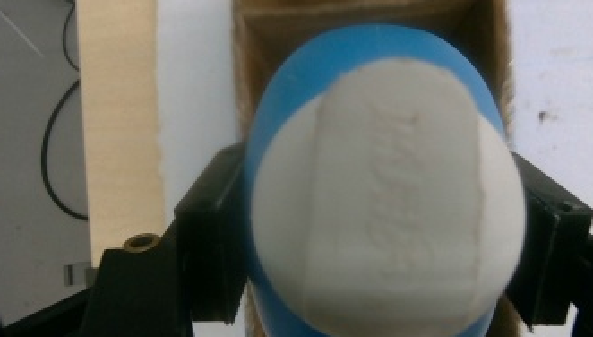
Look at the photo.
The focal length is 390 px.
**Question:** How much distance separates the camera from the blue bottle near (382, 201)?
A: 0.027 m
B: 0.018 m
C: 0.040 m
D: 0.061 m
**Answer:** D

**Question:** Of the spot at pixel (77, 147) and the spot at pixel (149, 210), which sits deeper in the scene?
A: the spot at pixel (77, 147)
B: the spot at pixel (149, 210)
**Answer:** A

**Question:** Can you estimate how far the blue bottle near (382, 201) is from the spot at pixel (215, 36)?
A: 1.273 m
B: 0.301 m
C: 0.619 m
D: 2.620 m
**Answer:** B

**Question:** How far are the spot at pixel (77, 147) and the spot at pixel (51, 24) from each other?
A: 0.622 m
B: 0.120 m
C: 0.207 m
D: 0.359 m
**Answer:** D

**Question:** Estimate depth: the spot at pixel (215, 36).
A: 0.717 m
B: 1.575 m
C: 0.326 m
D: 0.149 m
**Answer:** C

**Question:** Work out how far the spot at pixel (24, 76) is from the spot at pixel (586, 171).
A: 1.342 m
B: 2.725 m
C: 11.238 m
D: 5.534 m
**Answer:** A

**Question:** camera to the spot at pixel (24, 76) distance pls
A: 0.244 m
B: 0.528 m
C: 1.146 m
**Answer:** C

